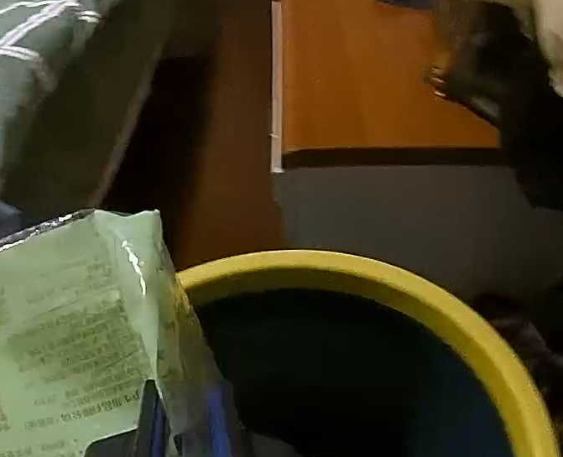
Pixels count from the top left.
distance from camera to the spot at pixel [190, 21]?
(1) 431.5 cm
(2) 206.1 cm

(2) 206.1 cm

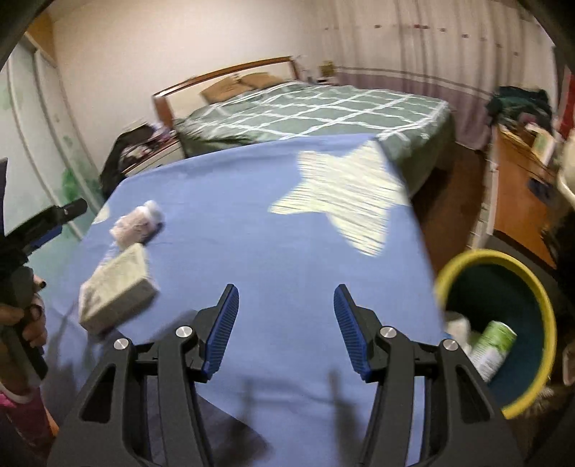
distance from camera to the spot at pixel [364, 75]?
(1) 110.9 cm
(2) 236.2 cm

(2) 236.2 cm

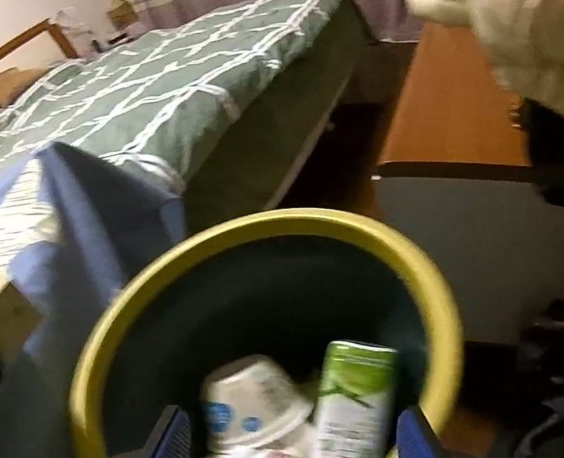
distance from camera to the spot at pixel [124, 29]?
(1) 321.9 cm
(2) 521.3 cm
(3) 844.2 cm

(1) 321.9 cm

